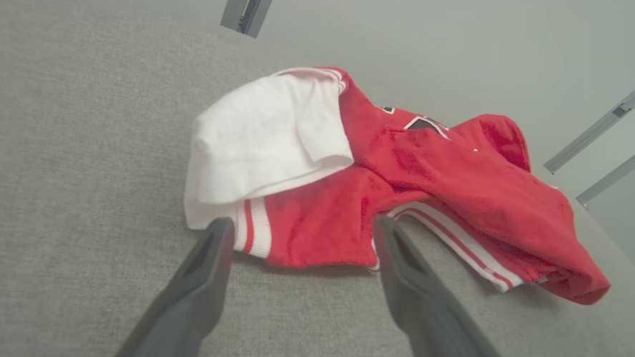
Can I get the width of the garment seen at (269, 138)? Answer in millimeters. ~54 millimetres
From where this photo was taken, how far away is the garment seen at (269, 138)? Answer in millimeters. ~173 millimetres
